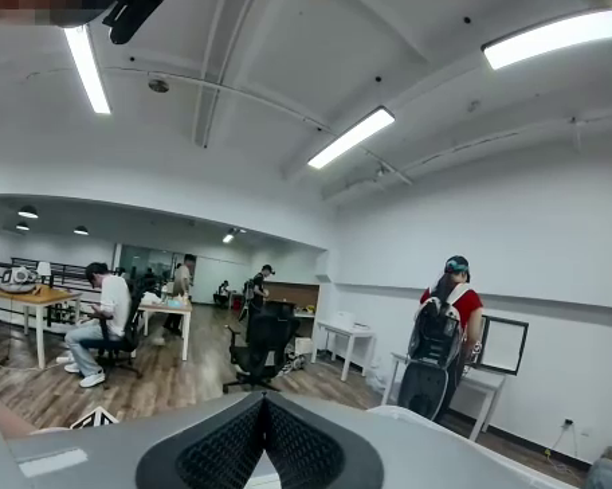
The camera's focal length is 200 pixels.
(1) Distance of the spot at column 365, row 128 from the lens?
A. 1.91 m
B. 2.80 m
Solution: A.
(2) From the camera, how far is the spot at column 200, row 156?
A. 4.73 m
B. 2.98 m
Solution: B.
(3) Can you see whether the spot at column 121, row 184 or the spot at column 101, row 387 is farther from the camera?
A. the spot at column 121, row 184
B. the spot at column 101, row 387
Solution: A.
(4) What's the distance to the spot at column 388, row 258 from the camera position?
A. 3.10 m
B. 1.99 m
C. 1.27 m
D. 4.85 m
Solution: A.
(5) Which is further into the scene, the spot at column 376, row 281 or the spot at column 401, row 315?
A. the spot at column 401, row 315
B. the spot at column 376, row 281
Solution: B.
